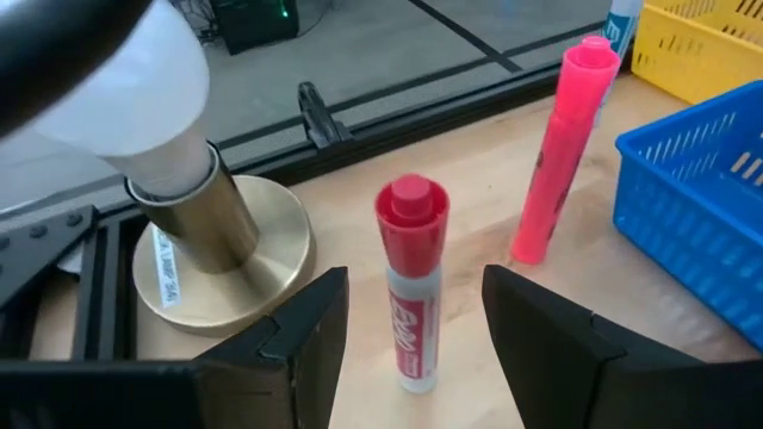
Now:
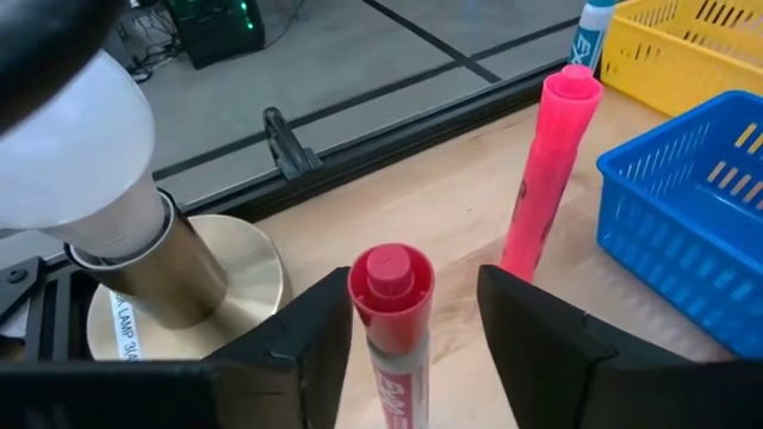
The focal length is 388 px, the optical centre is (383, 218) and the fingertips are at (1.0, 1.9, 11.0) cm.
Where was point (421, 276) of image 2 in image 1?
[438, 200]
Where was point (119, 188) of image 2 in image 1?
[174, 131]
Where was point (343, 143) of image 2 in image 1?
[373, 119]
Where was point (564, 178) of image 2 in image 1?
[580, 146]
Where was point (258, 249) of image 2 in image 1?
[289, 211]
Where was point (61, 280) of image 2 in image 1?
[111, 227]
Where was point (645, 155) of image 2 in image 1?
[666, 138]
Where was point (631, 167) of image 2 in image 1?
[650, 149]
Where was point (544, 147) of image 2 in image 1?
[561, 116]
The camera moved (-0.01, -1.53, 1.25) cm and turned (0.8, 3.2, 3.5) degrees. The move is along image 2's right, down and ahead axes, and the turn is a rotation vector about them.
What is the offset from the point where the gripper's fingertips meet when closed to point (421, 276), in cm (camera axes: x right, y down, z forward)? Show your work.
In image 1: (438, 200)
Lens distortion: small
Without the rotation = (438, 200) rotated by (-0.8, -3.2, -3.5) degrees = (415, 203)
Shift in y = 203 − 276 = -73 px
Pixels from centre = 203 − 218 = -15 px
Depth = (focal length × move down − pixels from centre × move ahead) / shift = (388 × (-1.53) − (-15) × 1.25) / (-73) = (-593.64 − (-18.75)) / (-73) = -574.89 / (-73) = 7.9 cm
Right of the camera = (x − centre x) × depth / focal length = (421 − 383) × 7.9 / 388 = 0.8 cm
Down from the camera = (y − centre y) × depth / focal length = (276 − 218) × 7.9 / 388 = 1.2 cm
From the fingertips = (right, down, depth) − fingertips = (0.8, 1.2, 7.9) − (1.0, 1.9, 11.0) = (-0.2, -0.7, -3.1) cm
Between the fingers? maybe
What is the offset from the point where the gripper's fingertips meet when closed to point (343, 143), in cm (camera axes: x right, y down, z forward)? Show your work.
In image 1: (373, 119)
Lens distortion: small
Without the rotation = (373, 119) rotated by (-0.8, -3.2, -3.5) degrees = (345, 126)
Shift in y = 126 − 143 = -17 px
Pixels from centre = 126 − 218 = -92 px
Depth = (focal length × move down − pixels from centre × move ahead) / shift = (388 × (-1.53) − (-92) × 1.25) / (-17) = (-593.64 − (-115)) / (-17) = -478.64 / (-17) = 28.2 cm
Right of the camera = (x − centre x) × depth / focal length = (343 − 383) × 28.2 / 388 = -2.9 cm
Down from the camera = (y − centre y) × depth / focal length = (143 − 218) × 28.2 / 388 = -5.5 cm
From the fingertips = (right, down, depth) − fingertips = (-2.9, -5.5, 28.2) − (1.0, 1.9, 11.0) = (-3.9, -7.4, 17.2) cm
Between the fingers? no
